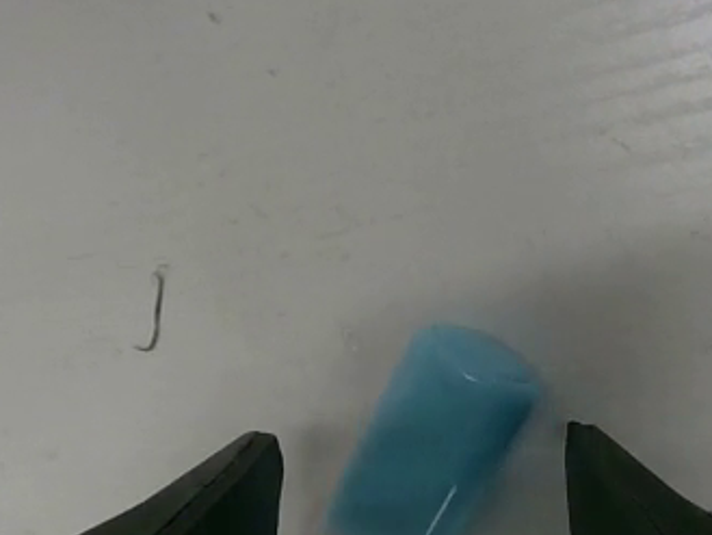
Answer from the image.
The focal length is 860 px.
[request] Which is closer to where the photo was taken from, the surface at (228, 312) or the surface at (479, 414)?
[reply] surface at (479, 414)
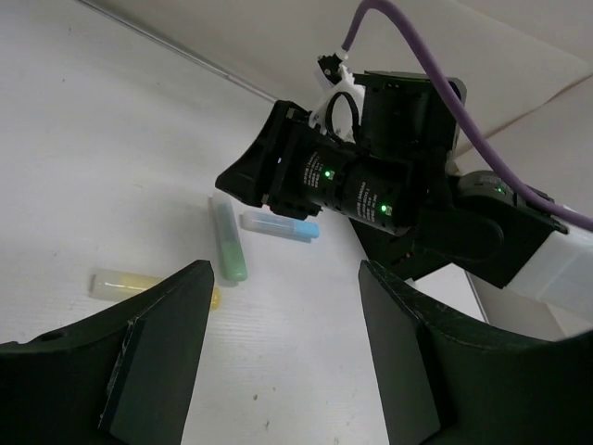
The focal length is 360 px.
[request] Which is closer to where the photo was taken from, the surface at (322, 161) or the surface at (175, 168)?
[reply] surface at (322, 161)
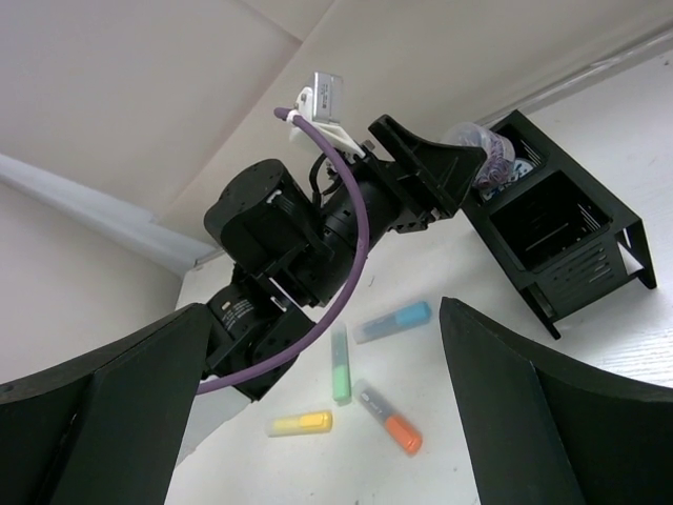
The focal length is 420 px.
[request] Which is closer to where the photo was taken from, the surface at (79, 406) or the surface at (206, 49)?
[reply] surface at (79, 406)
